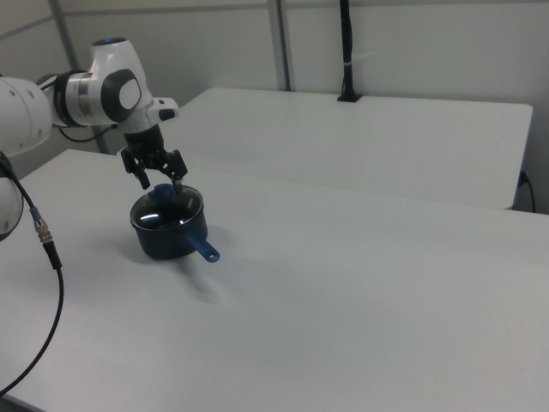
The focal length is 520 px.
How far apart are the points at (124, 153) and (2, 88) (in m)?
0.465
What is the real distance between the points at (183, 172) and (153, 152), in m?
0.077
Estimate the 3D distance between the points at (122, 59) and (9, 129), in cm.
34.4
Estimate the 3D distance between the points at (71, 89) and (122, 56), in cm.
11.4
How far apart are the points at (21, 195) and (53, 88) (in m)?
0.371
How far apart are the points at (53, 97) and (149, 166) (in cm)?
26.4
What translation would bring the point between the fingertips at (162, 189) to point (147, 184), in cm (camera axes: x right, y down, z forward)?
-3.8, -1.3, 1.8
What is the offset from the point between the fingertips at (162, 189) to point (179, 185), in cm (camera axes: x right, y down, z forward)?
4.6, -0.6, -3.7
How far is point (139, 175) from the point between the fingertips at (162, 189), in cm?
6.1
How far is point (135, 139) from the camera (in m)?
1.079
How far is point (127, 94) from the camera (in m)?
0.957
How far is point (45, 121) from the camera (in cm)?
74.6
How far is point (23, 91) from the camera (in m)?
0.719
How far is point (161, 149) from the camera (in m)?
1.117
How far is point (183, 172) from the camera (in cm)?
113.7
